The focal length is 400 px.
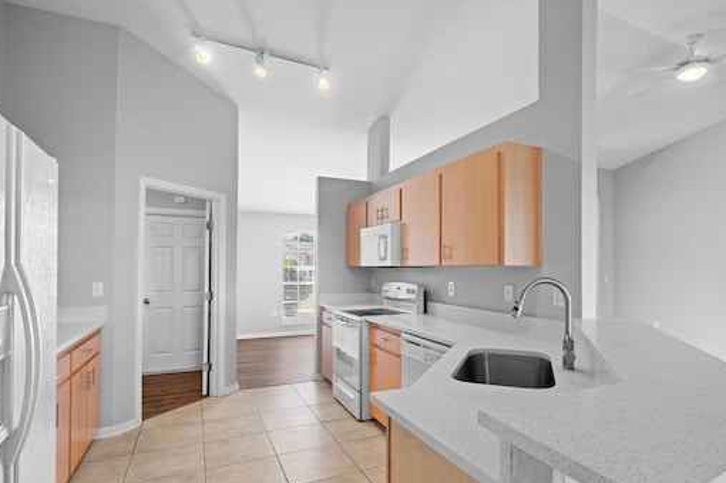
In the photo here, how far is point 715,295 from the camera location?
5.37 metres

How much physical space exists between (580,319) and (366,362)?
1807 millimetres

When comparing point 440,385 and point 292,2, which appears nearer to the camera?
point 440,385

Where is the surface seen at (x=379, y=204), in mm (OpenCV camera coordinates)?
(179, -367, 4065)

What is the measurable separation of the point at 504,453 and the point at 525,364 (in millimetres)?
1437

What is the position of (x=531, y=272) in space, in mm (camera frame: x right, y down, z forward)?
(1155, 217, 2617)

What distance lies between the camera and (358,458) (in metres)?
2.72

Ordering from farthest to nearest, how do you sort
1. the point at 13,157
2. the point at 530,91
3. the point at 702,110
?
1. the point at 702,110
2. the point at 530,91
3. the point at 13,157

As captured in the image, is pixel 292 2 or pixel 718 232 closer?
pixel 292 2

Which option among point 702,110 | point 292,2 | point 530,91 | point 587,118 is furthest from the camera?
point 702,110

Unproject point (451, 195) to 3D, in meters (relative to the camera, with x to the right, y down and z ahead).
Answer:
(0.66, -0.33, 2.91)

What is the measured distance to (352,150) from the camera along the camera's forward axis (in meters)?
5.77

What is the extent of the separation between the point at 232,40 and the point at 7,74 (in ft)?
5.34

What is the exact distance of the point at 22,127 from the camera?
124 inches

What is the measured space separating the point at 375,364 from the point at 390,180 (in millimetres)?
2254

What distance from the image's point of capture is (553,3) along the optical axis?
249 centimetres

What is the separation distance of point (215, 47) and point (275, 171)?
298 centimetres

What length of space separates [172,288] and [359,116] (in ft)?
10.6

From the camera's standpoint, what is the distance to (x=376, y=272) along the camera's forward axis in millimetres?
4925

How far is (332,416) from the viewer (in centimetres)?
351

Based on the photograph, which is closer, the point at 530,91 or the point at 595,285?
the point at 595,285

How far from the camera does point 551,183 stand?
247 cm

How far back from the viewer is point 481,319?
3.02m
